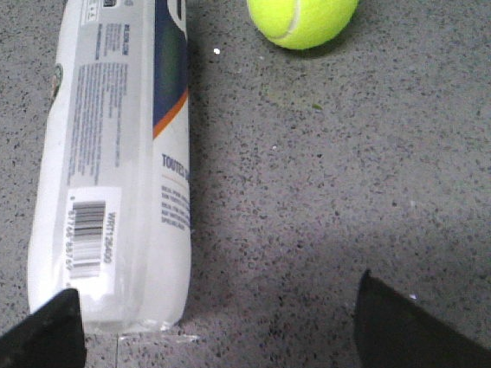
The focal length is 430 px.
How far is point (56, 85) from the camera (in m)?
0.214
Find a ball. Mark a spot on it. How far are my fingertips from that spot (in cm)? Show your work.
Where the fingertips would meet: at (221, 314), depth ~ 11.7 cm
Ball: at (293, 23), depth ~ 24.3 cm
Forward = object depth - fingertip depth = 24.3 - 11.7 = 12.6 cm
Right of the fingertips ~ 4.4 cm
Down from the fingertips ~ -13.0 cm
Straight-line distance = sqrt(forward**2 + right**2 + down**2) = sqrt(12.6**2 + 4.4**2 + (-13.0)**2) = 18.6 cm
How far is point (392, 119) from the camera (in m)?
0.252
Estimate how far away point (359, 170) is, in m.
0.242
